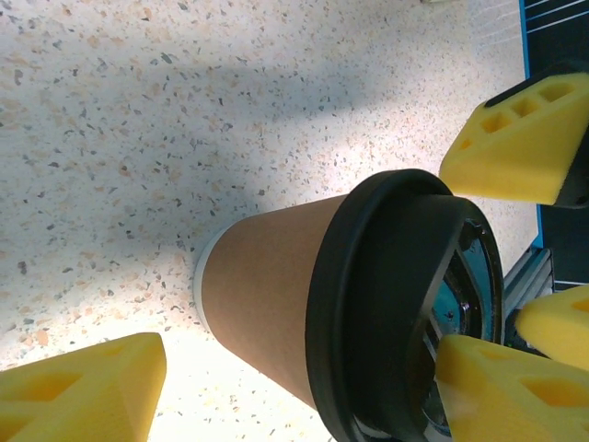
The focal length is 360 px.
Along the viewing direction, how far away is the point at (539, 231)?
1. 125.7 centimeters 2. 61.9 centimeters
2
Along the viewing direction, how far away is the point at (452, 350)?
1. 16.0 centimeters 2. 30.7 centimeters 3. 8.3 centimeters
3
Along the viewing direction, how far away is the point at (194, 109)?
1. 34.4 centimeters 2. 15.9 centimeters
2
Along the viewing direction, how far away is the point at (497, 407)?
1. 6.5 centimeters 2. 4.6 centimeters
1
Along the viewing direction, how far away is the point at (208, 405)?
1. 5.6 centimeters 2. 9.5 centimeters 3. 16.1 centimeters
3
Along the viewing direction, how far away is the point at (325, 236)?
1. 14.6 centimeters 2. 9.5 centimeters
2
